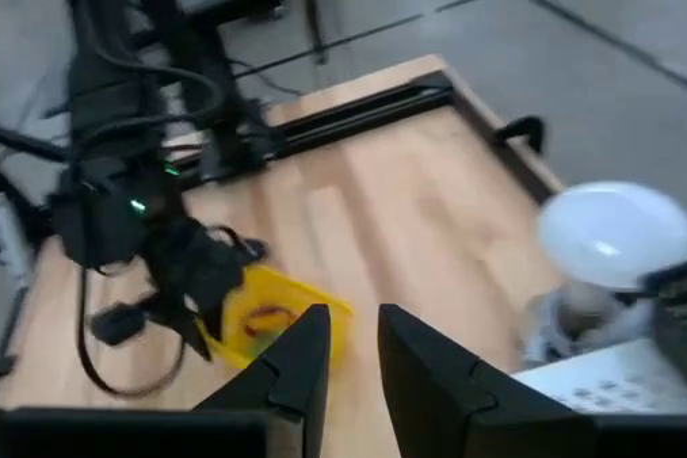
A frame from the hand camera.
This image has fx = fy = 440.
Prompt: Give me the depth of the yellow bin at pixel [267, 304]. Use m. Roughly is fine. Digits only.
Response: 0.50

Prompt: left or right of the gripper, the yellow bin at pixel [267, 304]?
Response: left

